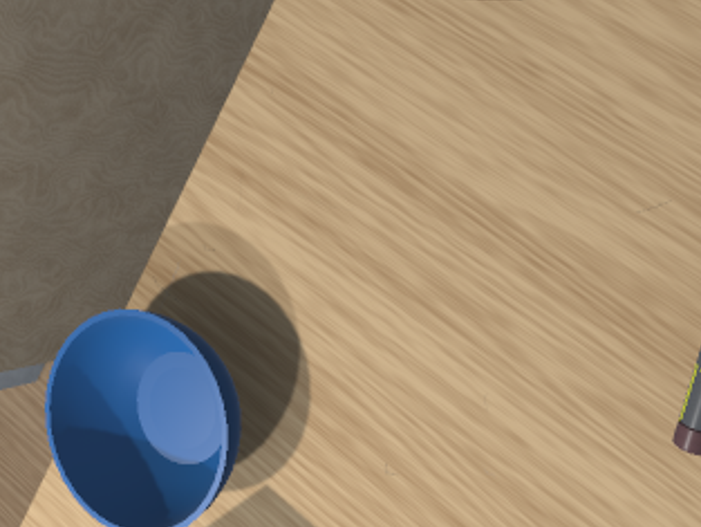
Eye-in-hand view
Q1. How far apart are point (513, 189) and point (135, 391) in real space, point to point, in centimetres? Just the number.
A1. 22.9

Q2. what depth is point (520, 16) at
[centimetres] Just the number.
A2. 35.1

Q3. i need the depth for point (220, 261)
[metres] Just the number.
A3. 0.437

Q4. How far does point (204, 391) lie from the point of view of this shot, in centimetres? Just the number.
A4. 44.2

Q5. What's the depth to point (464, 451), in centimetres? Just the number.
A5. 37.7

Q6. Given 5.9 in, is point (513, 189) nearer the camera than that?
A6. No.

